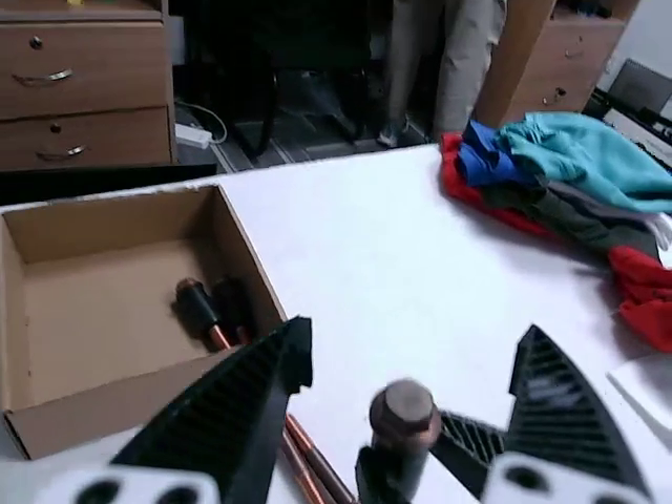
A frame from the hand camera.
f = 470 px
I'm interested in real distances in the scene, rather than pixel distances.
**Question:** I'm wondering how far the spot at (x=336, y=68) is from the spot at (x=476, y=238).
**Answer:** 1395 mm

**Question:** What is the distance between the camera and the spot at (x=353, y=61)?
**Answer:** 1717 mm

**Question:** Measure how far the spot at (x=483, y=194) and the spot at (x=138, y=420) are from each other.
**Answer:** 375 mm

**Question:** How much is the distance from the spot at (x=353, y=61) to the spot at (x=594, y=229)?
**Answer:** 1436 mm

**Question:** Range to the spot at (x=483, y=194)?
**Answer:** 489 mm

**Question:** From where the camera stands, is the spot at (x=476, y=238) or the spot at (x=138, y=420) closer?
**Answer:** the spot at (x=138, y=420)

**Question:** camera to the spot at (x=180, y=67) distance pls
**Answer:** 2015 mm

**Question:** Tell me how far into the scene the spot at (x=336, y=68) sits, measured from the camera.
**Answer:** 1706 mm

